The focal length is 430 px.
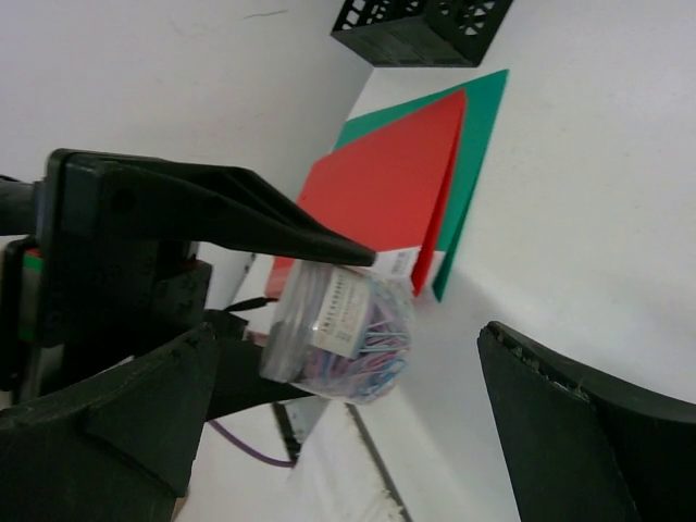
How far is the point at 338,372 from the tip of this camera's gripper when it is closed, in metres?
0.033

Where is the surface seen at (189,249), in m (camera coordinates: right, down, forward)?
(-0.080, -0.007, 0.209)

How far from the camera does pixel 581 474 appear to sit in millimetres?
84

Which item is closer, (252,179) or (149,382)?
(149,382)

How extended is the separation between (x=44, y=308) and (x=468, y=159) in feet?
1.256

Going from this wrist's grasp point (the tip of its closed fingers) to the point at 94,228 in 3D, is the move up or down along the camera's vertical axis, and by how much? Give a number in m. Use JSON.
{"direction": "up", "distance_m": 0.034}

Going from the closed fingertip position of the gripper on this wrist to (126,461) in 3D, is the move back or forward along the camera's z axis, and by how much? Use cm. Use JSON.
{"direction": "back", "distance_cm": 6.1}

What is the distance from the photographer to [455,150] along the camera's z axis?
44.5 centimetres

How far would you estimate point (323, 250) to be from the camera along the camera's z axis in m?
0.179

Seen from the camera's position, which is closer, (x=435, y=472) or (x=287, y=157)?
(x=435, y=472)

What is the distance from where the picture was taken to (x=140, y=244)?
0.526ft

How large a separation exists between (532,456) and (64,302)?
14.6cm

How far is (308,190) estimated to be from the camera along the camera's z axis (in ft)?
2.227

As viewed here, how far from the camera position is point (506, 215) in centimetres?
37.0

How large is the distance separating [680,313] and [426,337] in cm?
20.3

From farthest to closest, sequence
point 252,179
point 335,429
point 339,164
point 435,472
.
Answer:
point 339,164 → point 335,429 → point 435,472 → point 252,179

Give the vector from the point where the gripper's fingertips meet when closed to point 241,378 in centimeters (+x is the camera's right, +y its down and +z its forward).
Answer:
(-4.7, 2.7, 3.8)

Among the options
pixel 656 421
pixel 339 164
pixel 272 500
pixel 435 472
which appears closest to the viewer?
pixel 656 421

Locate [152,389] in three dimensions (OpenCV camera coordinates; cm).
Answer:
(-4.6, 2.9, 9.8)

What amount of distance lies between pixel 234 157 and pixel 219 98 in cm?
10.1

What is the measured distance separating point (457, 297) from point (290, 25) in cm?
55.5

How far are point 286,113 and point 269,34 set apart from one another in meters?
0.127

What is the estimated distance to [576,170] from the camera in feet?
1.078

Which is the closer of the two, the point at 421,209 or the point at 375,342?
the point at 375,342

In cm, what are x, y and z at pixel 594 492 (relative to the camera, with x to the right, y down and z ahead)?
(4.5, 4.3, 7.9)

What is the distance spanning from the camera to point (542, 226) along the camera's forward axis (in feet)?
1.111

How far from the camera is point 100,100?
653 mm
